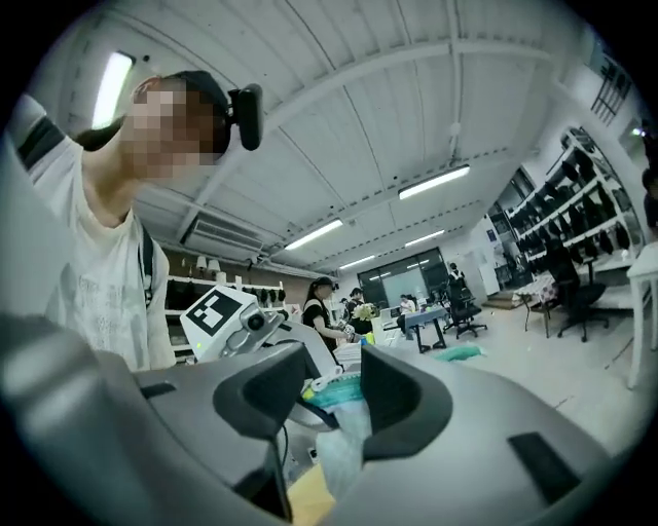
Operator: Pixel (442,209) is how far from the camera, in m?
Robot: 3.34
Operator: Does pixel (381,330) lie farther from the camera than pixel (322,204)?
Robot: nope
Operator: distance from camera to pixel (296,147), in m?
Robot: 1.48
